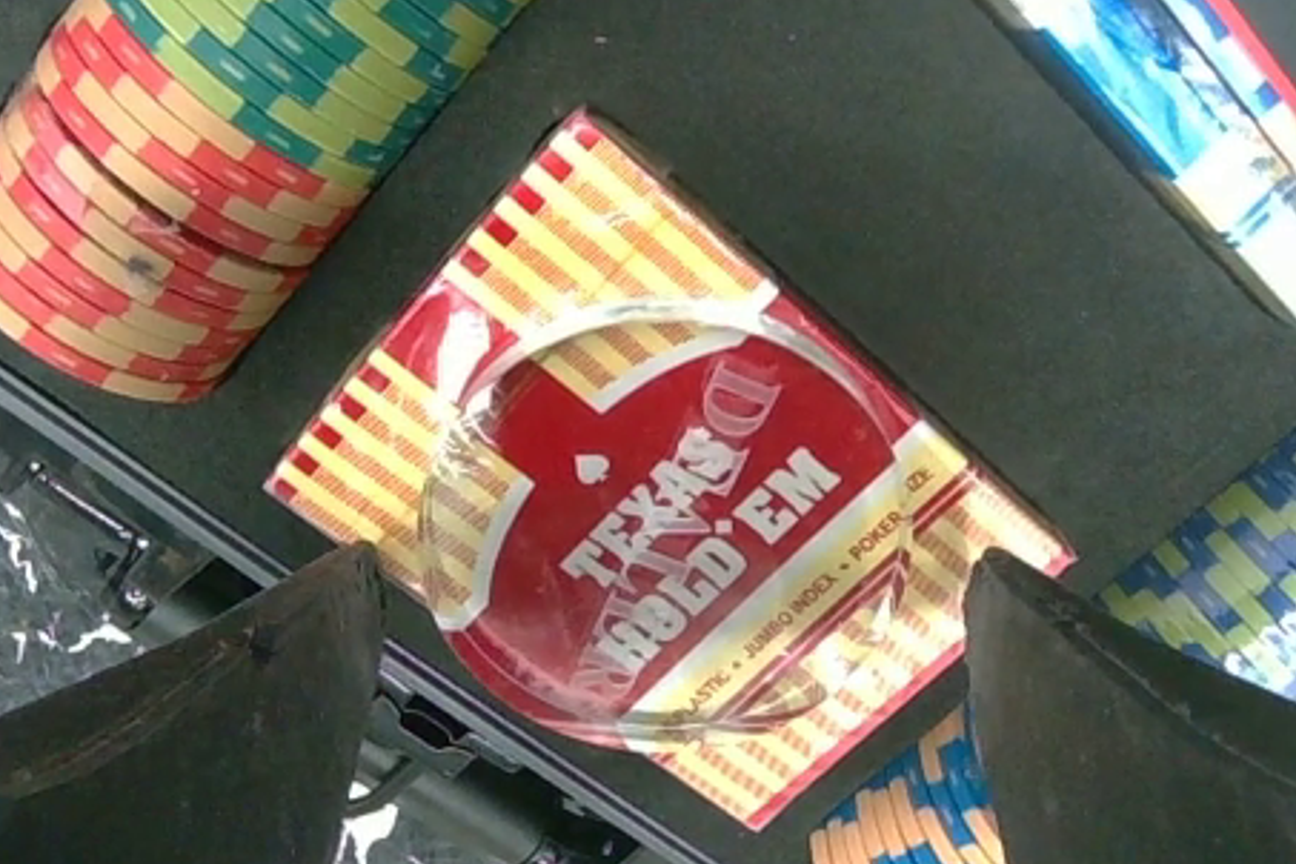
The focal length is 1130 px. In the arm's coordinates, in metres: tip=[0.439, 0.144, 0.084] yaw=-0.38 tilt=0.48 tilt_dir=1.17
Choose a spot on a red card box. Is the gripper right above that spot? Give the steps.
Red card box: at (665, 473)
Going straight down, the gripper lands at: (668, 565)
Offset right in the picture: about 0.000 m
Offset up in the picture: about 0.014 m
Picture right, in the arm's axes = (cos(yaw), sin(yaw)) = (cos(-0.38), sin(-0.38)) = (0.929, -0.371)
Picture up, in the arm's axes = (-sin(yaw), cos(yaw)) = (0.371, 0.929)
Move = offset right * picture right + offset up * picture up = 0.000 * (0.929, -0.371) + 0.014 * (0.371, 0.929) = (0.005, 0.013) m
Target = tip + move = (0.439, 0.144) + (0.005, 0.013) = (0.444, 0.157) m
Length of the move = sqrt(0.005^2 + 0.013^2) = 0.014 m
Lined up (within 0.02 m)? 0.014 < 0.02, so yes
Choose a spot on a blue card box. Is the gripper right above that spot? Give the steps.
Blue card box: at (1137, 47)
Going straight down, the gripper lands at: (668, 565)
Offset right in the picture: about 0.053 m
Offset up in the picture: about 0.067 m
Picture right, in the arm's axes = (cos(yaw), sin(yaw)) = (cos(-0.38), sin(-0.38)) = (0.929, -0.371)
Picture up, in the arm's axes = (-sin(yaw), cos(yaw)) = (0.371, 0.929)
Move = offset right * picture right + offset up * picture up = 0.053 * (0.929, -0.371) + 0.067 * (0.371, 0.929) = (0.074, 0.043) m
Target = tip + move = (0.439, 0.144) + (0.074, 0.043) = (0.513, 0.187) m
Length of the move = sqrt(0.074^2 + 0.043^2) = 0.086 m
Lined up (within 0.02 m)? 0.086 >= 0.02, so no
